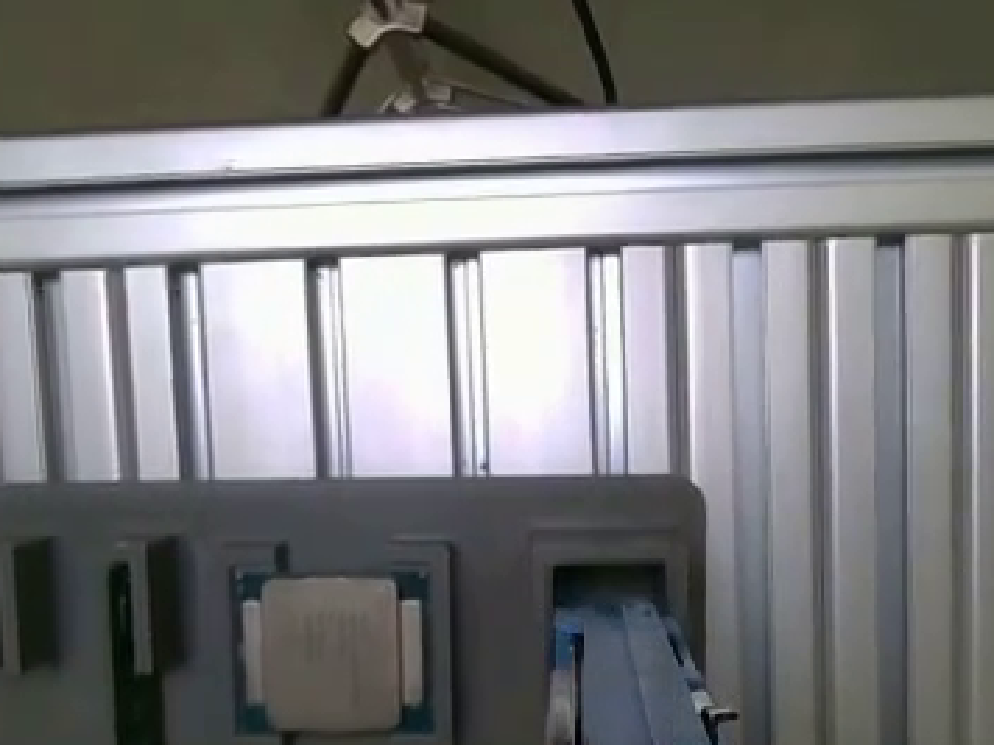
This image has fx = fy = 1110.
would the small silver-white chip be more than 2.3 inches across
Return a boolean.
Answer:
False
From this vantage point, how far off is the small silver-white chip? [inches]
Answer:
11.6
